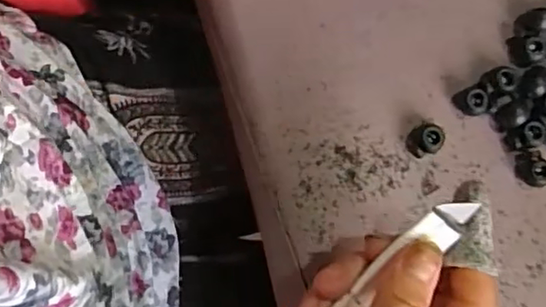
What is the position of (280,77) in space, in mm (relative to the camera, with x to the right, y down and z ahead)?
(4, -42, 333)

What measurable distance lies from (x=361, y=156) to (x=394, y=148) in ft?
0.06

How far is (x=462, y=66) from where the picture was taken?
13.63 inches

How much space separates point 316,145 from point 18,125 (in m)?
0.15

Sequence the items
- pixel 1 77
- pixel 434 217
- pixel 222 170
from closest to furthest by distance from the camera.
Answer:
pixel 434 217 → pixel 1 77 → pixel 222 170

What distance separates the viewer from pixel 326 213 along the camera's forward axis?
1.067 ft

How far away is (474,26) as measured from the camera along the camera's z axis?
1.152ft

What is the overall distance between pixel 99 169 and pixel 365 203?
6.23 inches

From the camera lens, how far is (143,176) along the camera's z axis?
1.310 ft

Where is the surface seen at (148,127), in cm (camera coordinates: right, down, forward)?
(-8.5, -1.7, 40.9)

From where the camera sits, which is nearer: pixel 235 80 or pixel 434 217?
pixel 434 217

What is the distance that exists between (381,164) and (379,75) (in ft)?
0.16

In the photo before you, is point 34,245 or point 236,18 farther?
point 236,18

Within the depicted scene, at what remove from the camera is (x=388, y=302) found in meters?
0.25

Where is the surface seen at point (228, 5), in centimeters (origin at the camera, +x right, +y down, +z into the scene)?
(-2.5, -8.3, 34.0)

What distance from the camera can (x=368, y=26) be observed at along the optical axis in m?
0.34

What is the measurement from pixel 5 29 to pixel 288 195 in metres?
0.21

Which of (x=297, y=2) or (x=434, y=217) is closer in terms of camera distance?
(x=434, y=217)

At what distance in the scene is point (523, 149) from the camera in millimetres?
342

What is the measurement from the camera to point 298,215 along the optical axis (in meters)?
0.32

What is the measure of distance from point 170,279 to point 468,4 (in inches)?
10.04

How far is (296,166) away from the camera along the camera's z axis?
0.33 metres

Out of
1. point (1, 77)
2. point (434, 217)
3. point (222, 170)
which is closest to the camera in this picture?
point (434, 217)
